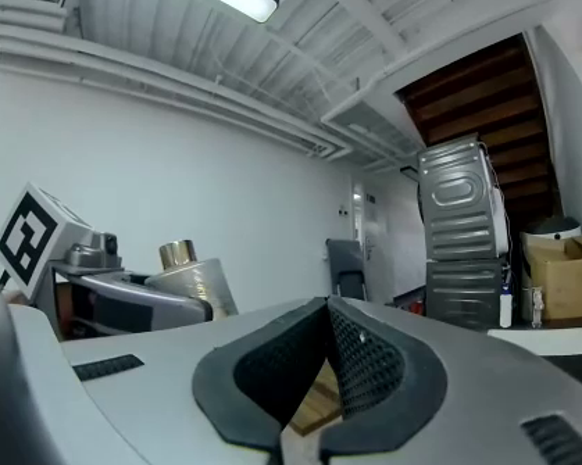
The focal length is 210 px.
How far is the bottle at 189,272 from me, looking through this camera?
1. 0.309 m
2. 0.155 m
2

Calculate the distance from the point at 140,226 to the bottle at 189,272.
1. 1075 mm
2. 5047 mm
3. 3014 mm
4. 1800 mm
4

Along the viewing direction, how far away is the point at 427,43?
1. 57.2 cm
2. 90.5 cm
2

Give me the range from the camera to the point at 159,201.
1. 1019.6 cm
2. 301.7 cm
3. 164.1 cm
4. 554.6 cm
3

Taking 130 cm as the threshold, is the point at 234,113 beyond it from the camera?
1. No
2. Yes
2

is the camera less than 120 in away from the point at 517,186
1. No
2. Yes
2

